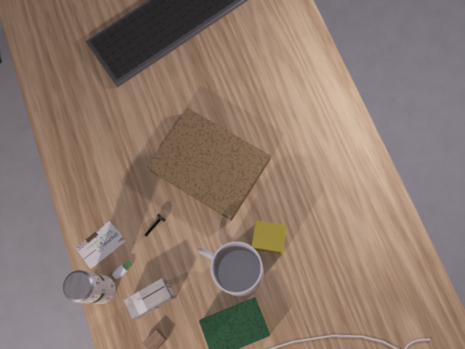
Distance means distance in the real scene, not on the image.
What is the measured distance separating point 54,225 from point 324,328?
3.572ft

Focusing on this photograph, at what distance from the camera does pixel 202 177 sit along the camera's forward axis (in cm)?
102.4

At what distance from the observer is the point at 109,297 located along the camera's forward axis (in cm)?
98.3

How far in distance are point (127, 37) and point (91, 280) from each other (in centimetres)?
53.1

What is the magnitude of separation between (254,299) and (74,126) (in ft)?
1.697

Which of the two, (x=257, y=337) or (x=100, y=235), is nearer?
(x=257, y=337)

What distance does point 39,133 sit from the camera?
1107 mm

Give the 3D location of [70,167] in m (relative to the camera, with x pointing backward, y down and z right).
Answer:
(-1.082, -0.014, -0.332)

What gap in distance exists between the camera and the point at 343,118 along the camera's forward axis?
41.80 inches

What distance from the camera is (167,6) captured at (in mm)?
1142

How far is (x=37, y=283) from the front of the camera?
1693 millimetres

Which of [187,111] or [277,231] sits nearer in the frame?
[277,231]

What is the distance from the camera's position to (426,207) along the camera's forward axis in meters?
1.655

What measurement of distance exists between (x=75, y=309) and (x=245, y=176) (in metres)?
0.929

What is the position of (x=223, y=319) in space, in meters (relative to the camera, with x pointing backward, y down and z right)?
(-0.942, 0.259, -0.016)

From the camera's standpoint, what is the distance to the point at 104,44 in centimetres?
113.0

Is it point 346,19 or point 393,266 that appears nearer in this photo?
point 393,266

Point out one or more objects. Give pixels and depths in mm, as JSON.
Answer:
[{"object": "block", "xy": [155, 340], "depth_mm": 959}, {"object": "mug", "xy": [235, 268], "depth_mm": 997}]
